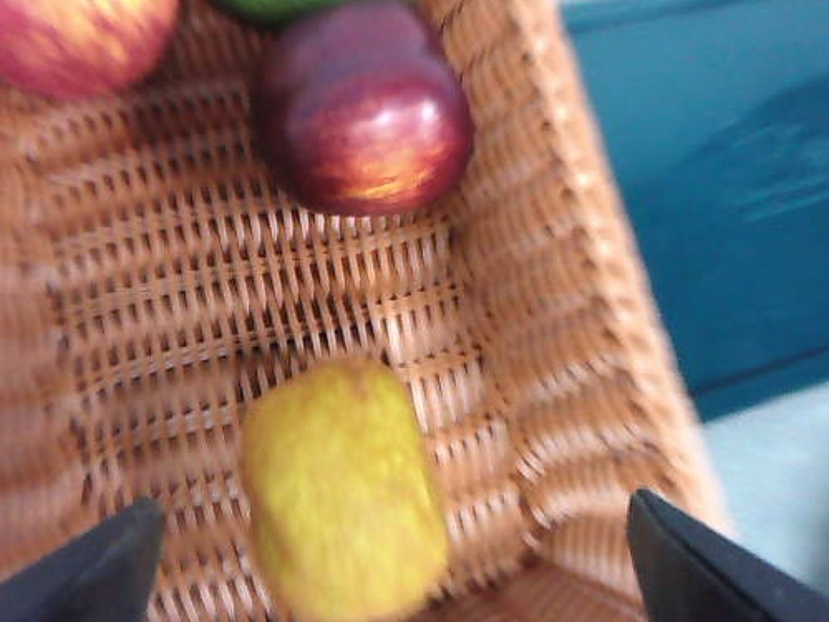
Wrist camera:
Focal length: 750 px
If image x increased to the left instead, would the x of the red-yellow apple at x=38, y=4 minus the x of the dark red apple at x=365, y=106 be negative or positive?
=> positive
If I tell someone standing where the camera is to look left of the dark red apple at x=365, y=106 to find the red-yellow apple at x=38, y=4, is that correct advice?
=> yes
